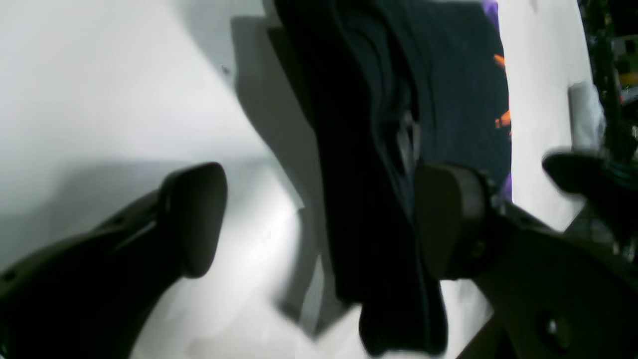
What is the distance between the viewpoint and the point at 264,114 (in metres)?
0.155

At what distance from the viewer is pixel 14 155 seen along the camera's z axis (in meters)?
0.096

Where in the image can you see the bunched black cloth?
(369,164)

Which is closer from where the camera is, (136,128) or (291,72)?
(136,128)

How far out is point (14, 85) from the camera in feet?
0.317

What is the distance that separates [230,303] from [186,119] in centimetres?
9.6

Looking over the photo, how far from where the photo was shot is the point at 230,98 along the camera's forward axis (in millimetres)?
144

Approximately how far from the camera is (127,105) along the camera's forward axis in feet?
0.385

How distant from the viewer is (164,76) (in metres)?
0.126

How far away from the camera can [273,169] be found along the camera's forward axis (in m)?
0.157

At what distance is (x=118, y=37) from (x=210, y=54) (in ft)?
0.125

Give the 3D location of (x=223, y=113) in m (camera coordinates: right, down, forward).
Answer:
(-0.053, -0.036, 0.141)

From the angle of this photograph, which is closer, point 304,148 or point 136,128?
point 136,128

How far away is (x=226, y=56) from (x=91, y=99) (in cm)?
6.4

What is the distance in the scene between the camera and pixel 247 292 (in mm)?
146

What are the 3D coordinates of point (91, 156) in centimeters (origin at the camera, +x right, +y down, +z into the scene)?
(-9.5, -1.0, 11.0)
